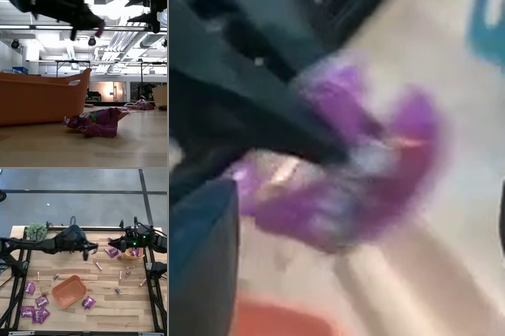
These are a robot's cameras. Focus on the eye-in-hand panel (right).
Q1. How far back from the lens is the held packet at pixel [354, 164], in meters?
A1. Around 0.191 m.

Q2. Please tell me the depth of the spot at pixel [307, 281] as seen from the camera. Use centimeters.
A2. Roughly 57.7 cm from the viewpoint.

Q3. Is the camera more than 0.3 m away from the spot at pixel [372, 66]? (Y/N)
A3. Y.

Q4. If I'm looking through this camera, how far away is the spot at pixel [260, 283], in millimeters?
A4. I'd estimate 619 mm.

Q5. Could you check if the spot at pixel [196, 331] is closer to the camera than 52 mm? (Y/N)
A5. N.

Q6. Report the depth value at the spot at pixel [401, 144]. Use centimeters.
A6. I'd say 20.0 cm.

